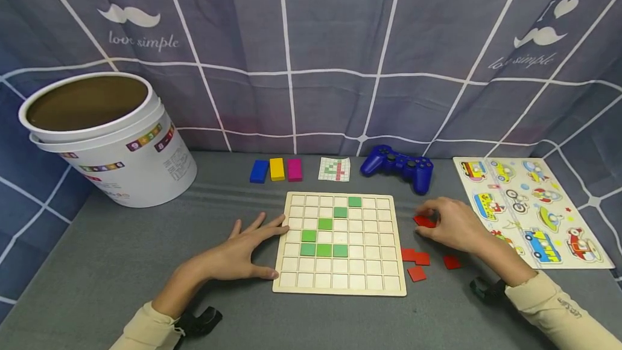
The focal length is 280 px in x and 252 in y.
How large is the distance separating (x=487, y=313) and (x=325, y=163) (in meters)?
0.436

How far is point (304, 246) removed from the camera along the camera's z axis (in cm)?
50.6

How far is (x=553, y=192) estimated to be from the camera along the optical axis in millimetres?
574

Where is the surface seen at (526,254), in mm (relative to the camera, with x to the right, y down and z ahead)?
(400, 164, 483)

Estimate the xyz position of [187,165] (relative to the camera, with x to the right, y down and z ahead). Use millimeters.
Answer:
(-250, -20, 589)

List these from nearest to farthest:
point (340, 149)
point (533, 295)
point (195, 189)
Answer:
point (533, 295) → point (195, 189) → point (340, 149)

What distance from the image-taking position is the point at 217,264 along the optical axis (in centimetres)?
41.2

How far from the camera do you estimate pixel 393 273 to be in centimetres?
46.8

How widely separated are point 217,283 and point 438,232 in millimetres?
376

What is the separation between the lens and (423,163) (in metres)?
0.590

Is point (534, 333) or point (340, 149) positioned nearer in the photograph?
point (534, 333)

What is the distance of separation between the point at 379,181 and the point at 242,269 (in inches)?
13.74

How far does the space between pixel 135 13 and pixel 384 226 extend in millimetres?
555

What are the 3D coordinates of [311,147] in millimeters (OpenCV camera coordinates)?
(1, -70, 655)

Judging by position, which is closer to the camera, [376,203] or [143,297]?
[143,297]

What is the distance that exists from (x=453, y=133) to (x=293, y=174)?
1.178ft

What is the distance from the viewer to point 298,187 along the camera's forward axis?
1.954 ft

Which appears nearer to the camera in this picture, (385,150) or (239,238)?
(239,238)

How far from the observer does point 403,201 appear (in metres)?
0.571

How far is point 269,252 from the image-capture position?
0.500 m

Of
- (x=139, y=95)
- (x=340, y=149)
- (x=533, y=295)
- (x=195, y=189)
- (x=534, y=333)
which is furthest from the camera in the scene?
(x=340, y=149)

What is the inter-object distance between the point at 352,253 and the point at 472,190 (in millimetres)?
318

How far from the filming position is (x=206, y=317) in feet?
1.347
